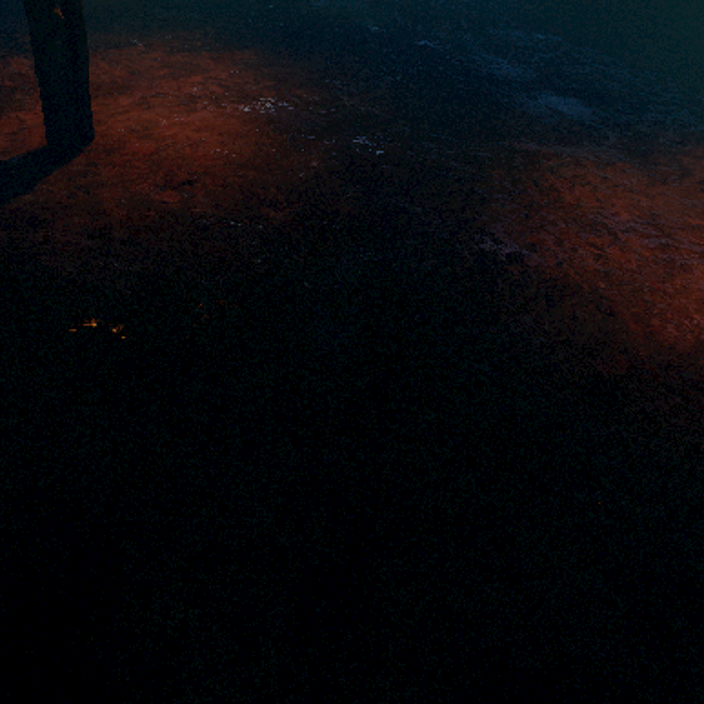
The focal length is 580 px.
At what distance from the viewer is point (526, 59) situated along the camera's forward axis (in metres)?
11.3

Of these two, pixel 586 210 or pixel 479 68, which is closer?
pixel 586 210

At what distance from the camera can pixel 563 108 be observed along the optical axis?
30.9ft

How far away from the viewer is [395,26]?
37.6ft

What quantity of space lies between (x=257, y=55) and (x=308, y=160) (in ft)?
11.7

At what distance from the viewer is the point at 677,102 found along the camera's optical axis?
422 inches

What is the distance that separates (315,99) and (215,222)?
138 inches

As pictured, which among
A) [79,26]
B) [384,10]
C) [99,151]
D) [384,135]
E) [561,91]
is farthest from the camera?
[384,10]

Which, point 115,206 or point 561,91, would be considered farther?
point 561,91

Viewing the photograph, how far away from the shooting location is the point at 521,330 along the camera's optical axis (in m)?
5.17

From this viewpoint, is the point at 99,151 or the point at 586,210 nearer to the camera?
the point at 99,151

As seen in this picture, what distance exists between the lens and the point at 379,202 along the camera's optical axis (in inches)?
241

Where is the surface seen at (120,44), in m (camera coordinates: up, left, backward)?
(4.81, 3.61, -8.38)

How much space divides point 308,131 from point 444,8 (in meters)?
8.46

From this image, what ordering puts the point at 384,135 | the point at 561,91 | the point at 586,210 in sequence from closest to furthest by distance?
the point at 586,210 < the point at 384,135 < the point at 561,91

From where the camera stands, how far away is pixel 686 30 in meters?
12.4

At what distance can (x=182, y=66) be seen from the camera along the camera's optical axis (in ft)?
26.6

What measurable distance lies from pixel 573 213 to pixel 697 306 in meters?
1.63

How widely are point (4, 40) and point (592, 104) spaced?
935cm

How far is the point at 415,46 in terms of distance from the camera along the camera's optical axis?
34.4ft

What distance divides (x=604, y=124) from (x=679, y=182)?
1908mm

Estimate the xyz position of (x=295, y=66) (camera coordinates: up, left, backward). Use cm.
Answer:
(453, 92, -878)

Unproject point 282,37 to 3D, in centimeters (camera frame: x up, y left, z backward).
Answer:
(576, 129, -1007)
